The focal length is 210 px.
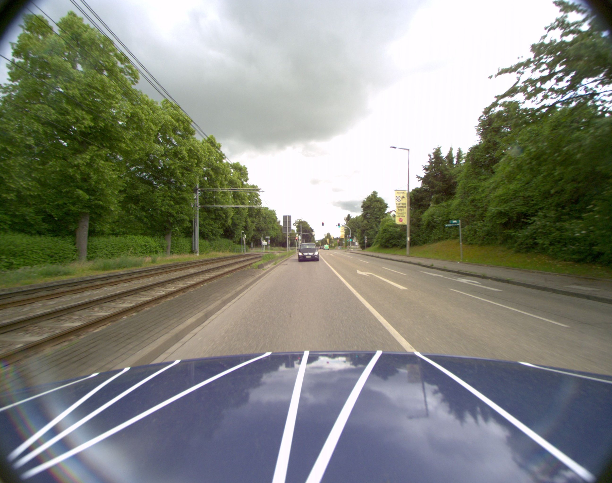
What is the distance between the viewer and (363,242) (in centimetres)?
4638

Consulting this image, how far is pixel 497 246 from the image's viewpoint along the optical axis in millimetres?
14041

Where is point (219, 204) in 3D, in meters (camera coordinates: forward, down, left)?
(27.55, -5.00, 11.21)

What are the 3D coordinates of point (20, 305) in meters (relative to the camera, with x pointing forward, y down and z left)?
(5.70, 1.62, 7.60)

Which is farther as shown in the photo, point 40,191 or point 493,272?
point 40,191

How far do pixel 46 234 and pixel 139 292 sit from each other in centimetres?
1041

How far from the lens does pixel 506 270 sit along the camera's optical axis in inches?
424

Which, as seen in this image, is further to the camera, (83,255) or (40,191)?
(83,255)

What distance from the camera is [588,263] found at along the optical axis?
8754 mm

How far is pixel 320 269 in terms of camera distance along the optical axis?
42.5 ft

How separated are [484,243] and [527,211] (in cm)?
288

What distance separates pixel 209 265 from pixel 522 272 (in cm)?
1882

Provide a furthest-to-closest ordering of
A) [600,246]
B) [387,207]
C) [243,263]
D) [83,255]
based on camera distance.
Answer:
1. [387,207]
2. [243,263]
3. [83,255]
4. [600,246]

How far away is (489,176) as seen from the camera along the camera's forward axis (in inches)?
662

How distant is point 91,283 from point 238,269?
7.11 m

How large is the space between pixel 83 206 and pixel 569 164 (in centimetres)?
2234

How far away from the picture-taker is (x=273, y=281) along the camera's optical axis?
31.1ft

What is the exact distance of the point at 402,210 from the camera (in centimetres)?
2231

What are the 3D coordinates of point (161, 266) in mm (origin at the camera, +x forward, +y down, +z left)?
(15065, 1560, 10186)

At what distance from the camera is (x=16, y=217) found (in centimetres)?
1050

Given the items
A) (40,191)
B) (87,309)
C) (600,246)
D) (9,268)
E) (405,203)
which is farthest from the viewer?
(405,203)

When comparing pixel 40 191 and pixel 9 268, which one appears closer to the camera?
pixel 9 268

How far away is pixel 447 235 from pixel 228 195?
26.5 metres
